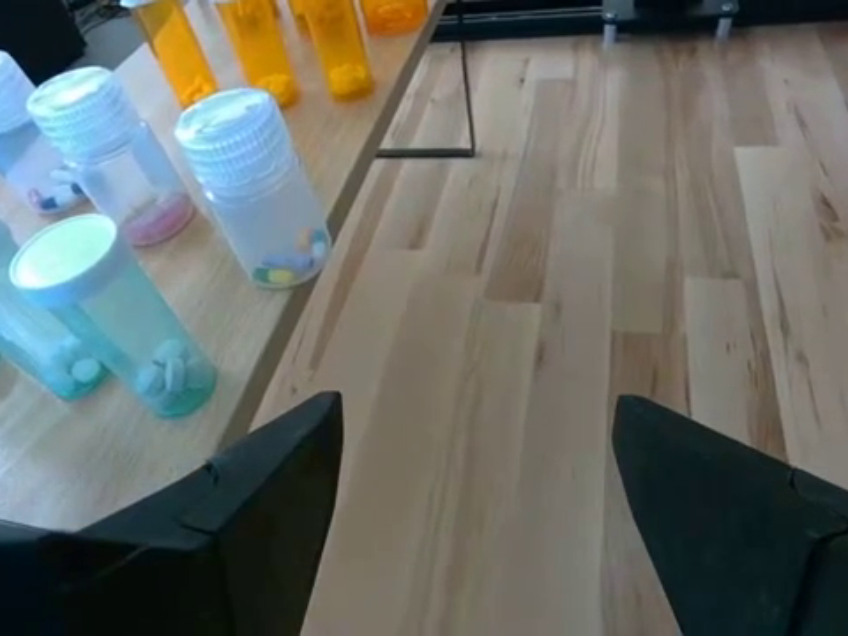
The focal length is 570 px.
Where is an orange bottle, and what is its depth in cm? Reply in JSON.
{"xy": [255, 50], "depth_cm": 27.3}
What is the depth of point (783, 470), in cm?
7.5
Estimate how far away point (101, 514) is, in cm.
15.9
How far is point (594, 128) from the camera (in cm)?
49.2
